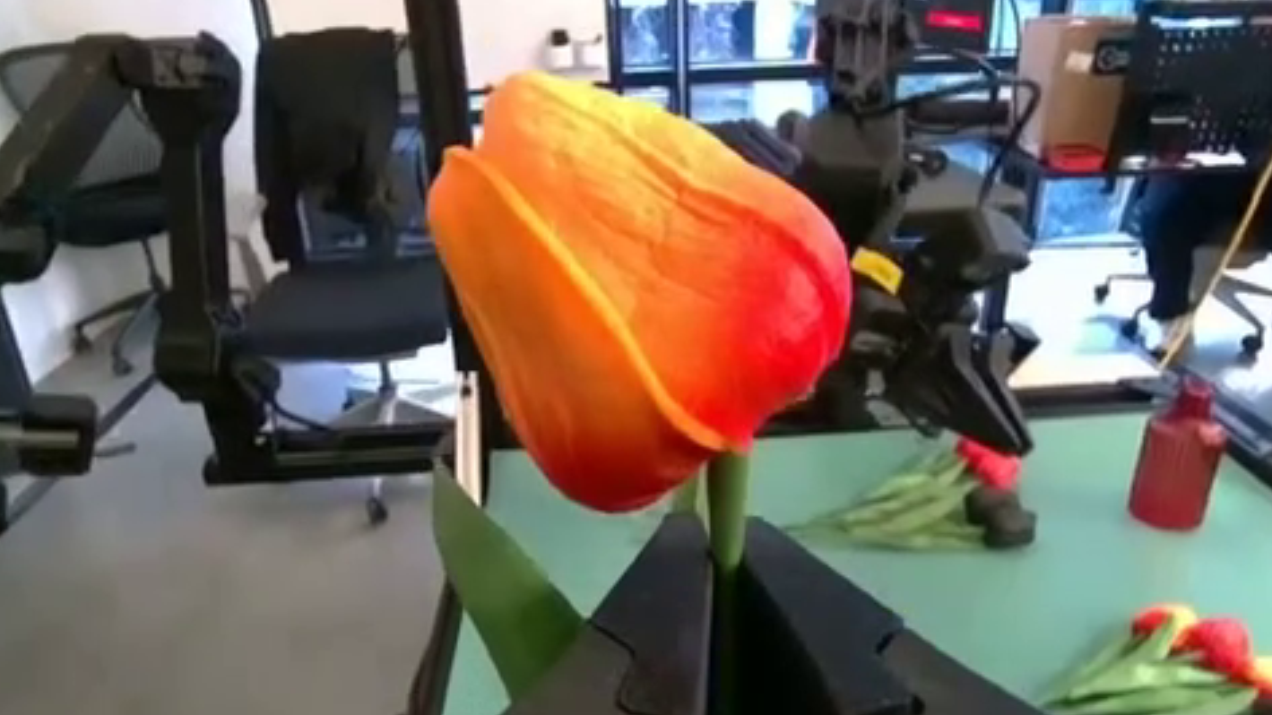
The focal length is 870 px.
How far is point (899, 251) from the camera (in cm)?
53.4
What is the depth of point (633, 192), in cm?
8.8
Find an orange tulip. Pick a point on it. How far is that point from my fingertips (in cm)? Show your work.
Where the fingertips would meet: at (736, 553), depth ≈ 10.9 cm
Orange tulip: at (649, 272), depth ≈ 8.6 cm
Forward = object depth - fingertip depth = 8.6 - 10.9 = -2.3 cm
Right of the fingertips ≈ -1.1 cm
Down from the fingertips ≈ -3.2 cm
Straight-line distance = √(forward² + right² + down²) = √((-2.3)² + (-1.1)² + (-3.2)²) = 4.1 cm
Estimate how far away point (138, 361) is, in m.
3.341
